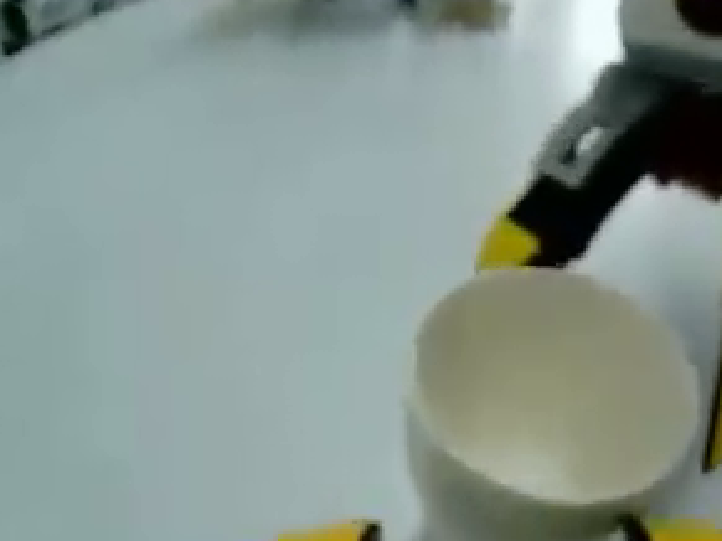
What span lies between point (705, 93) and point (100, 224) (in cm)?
38.8

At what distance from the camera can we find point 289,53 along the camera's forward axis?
24.77 inches

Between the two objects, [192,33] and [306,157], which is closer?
[306,157]

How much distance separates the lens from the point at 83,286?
0.32 metres

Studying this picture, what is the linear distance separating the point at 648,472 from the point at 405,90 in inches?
19.20

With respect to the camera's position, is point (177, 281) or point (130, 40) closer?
point (177, 281)

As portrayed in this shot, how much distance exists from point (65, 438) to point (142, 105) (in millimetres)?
403

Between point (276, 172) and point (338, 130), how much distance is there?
82 mm

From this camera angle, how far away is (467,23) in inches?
28.66

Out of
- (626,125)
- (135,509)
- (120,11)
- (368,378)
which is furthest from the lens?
(120,11)

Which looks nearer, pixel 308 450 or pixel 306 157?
pixel 308 450

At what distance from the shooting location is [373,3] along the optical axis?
2.408 ft

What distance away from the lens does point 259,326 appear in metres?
0.29

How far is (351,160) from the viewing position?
41.6 centimetres

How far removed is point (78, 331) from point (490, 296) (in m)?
0.26

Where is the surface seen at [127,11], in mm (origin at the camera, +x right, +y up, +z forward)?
(-526, 538, 950)

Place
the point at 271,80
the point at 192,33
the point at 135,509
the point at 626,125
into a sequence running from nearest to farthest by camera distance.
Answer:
the point at 626,125 → the point at 135,509 → the point at 271,80 → the point at 192,33

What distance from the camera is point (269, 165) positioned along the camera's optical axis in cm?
41.4

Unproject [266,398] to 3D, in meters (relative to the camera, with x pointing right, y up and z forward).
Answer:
(-0.048, -0.061, 0.252)

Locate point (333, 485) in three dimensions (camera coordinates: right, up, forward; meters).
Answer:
(-0.015, -0.091, 0.216)

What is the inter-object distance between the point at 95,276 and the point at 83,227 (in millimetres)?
67

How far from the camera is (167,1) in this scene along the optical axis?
976 millimetres

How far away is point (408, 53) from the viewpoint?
0.62 metres
